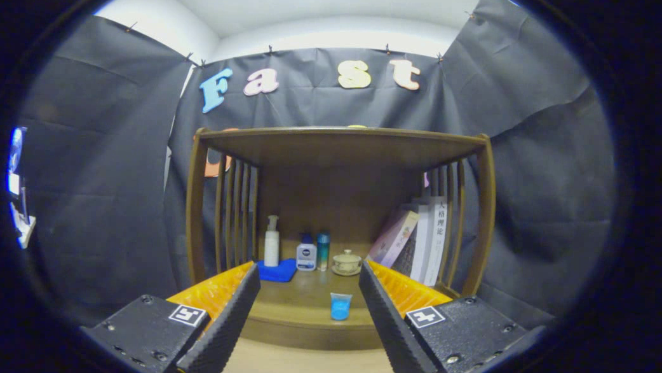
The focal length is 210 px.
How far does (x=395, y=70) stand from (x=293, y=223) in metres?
1.151

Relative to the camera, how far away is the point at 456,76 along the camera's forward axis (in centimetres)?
87.3

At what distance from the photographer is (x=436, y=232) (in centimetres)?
43.0

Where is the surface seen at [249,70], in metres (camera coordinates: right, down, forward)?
(-0.517, -0.868, 1.052)

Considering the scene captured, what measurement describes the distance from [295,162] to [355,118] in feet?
1.890

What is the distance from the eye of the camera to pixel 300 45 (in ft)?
3.824

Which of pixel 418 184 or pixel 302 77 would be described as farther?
pixel 302 77

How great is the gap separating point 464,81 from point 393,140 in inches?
39.99

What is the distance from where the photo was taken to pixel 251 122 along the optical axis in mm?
984

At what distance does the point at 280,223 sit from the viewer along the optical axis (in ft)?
2.054

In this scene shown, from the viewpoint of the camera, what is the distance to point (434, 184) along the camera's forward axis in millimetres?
530

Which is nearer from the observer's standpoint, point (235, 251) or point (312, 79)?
point (235, 251)

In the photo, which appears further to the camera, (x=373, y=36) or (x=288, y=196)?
(x=373, y=36)

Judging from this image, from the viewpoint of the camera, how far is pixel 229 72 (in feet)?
3.450

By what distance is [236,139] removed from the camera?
0.345 meters

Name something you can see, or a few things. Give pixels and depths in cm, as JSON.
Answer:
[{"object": "lidded ceramic jar", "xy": [347, 263], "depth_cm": 53.0}, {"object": "small white bottle", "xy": [306, 254], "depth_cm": 57.2}, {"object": "white pump bottle", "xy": [271, 240], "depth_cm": 57.3}, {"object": "shelf board", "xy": [340, 140], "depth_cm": 35.1}, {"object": "brown wooden cabinet", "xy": [196, 206], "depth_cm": 31.4}, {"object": "small blue cup", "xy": [340, 305], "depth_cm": 32.2}]

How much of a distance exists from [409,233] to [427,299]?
0.392 m

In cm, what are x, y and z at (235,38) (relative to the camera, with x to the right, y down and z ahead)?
(-87.8, -164.0, 127.1)
